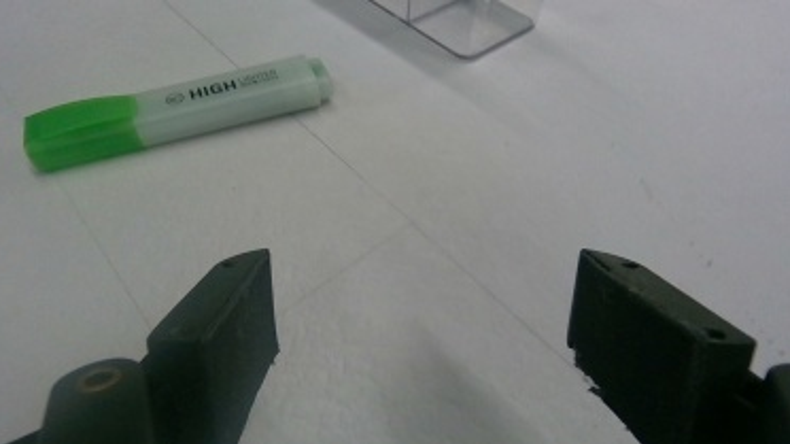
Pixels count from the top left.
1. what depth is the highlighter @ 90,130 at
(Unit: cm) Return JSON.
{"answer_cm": 17.6}
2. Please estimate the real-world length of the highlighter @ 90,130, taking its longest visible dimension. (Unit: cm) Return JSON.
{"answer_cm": 12.1}
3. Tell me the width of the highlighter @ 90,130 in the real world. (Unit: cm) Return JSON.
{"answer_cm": 2.2}
